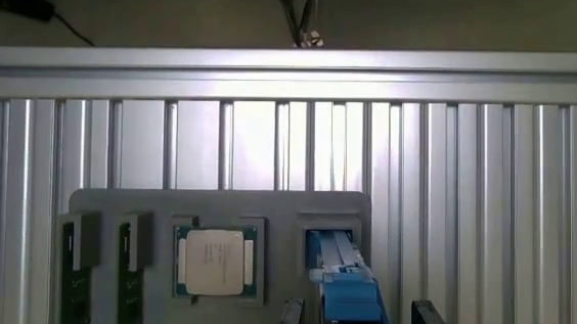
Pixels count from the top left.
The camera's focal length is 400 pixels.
How wide is the square silver processor chip at x=212, y=251, for grasping purposes (centimeters)? Digits only.

4.0

